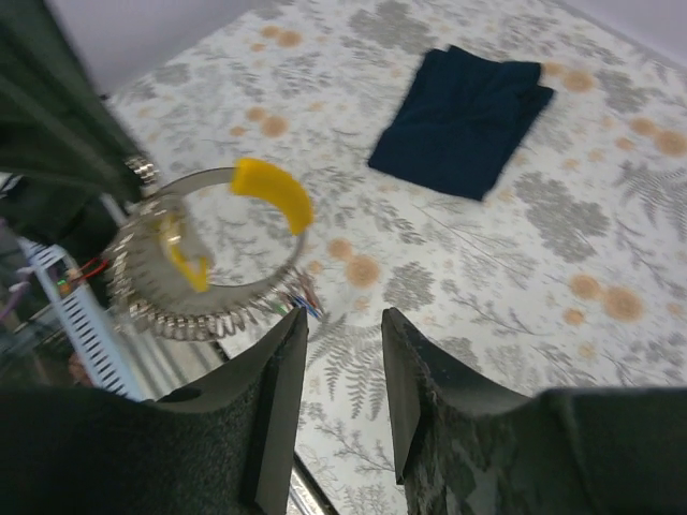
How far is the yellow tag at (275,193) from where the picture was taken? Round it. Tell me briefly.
Roughly 0.19 m.
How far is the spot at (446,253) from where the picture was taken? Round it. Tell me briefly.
Roughly 0.50 m.
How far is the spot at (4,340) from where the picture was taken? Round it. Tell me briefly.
Roughly 0.53 m.
